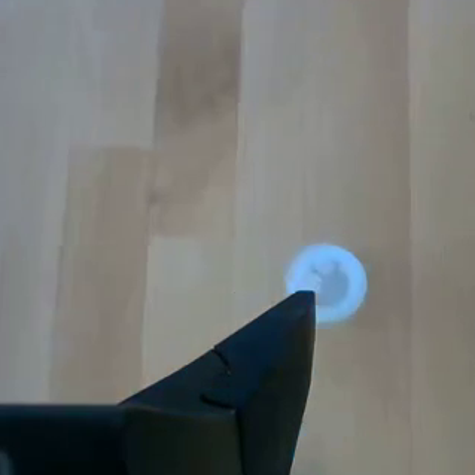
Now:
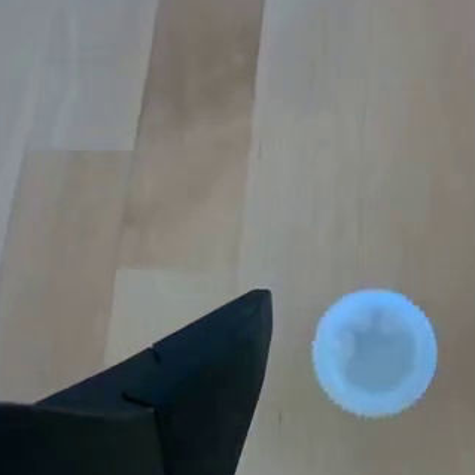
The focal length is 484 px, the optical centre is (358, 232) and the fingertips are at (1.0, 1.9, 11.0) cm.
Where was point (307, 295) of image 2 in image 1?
[284, 251]
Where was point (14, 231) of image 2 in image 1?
[68, 214]
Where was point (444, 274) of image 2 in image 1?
[379, 231]
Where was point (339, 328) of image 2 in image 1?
[301, 269]
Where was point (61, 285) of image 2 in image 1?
[108, 253]
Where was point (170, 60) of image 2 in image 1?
[173, 69]
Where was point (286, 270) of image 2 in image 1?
[271, 233]
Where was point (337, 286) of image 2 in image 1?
[304, 243]
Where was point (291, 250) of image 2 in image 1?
[272, 219]
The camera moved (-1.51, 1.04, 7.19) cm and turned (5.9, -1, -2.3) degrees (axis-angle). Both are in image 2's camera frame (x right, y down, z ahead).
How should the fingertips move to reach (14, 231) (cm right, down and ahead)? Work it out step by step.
Match in image 1: (68, 214)
Lens distortion: small
Corrected for the turn = (68, 214) rotated by (-5.9, 1, 2.3) degrees = (79, 252)
Disparity in x = 79 - 14 = 65 px
Pixels from centre = 79 - 358 = -279 px
Depth = (focal length * move right - pixels from centre * move ahead) / disparity = (484 * (-1.51) - (-279) * 7.19) / 65 = (-730.84 - (-2006.01)) / 65 = 1275.17 / 65 = 19.6 cm
Right of the camera ≈ -14.1 cm
Down from the camera ≈ 0.0 cm
From the fingertips = (right, down, depth) - fingertips = (-14.1, 0.0, 19.6) - (1.0, 1.9, 11.0) = (-15.1, -1.9, 8.6) cm
Would closing now pinch that exact spot? no
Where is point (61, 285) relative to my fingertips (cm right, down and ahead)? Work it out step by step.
Match in image 1: (108, 253)
Lens distortion: small
Corrected for the turn = (108, 253) rotated by (-5.9, 1, 2.3) degrees = (115, 293)
Disparity in x = 115 - 61 = 54 px
Pixels from centre = 115 - 358 = -243 px
Depth = (focal length * move right - pixels from centre * move ahead) / disparity = (484 * (-1.51) - (-243) * 7.19) / 54 = (-730.84 - (-1747.17)) / 54 = 1016.33 / 54 = 18.8 cm
Right of the camera = (x - centre x) * depth / focal length = (61 - 358) * 18.8 / 484 = -11.5 cm
Down from the camera = (y - centre y) * depth / focal length = (285 - 232) * 18.8 / 484 = 2.1 cm
From the fingertips = (right, down, depth) - fingertips = (-11.5, 2.1, 18.8) - (1.0, 1.9, 11.0) = (-12.5, 0.2, 7.8) cm
Would closing now pinch that exact spot? no
